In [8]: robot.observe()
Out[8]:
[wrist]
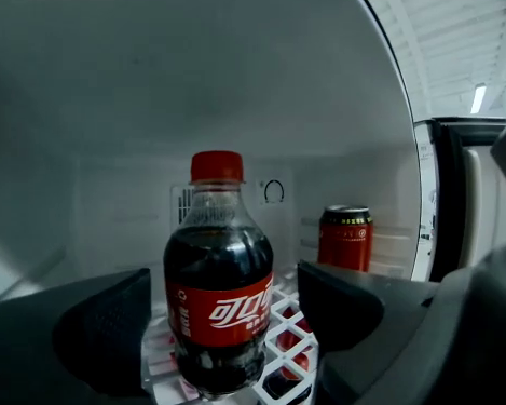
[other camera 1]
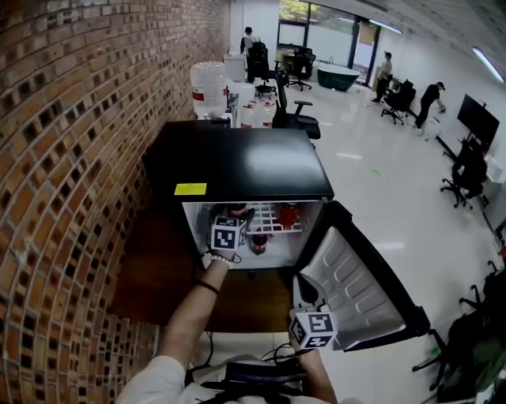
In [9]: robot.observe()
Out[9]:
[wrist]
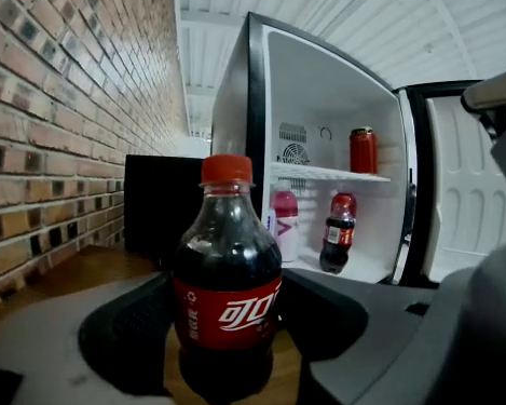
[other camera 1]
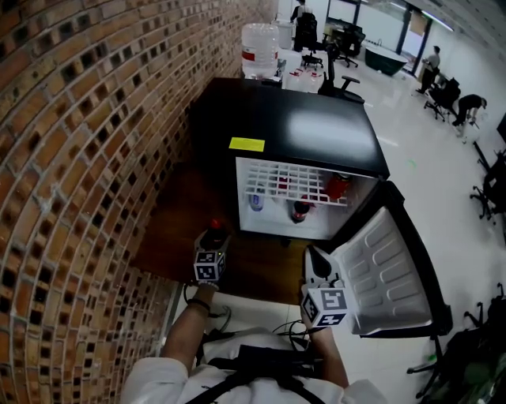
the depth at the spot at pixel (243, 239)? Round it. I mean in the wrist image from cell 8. ~3 inches.
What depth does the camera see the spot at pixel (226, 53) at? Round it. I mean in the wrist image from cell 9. ~67 inches.
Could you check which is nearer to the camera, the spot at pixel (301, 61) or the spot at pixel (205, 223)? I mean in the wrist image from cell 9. The spot at pixel (205, 223).
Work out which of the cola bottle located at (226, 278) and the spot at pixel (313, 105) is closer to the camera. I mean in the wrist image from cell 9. The cola bottle located at (226, 278).
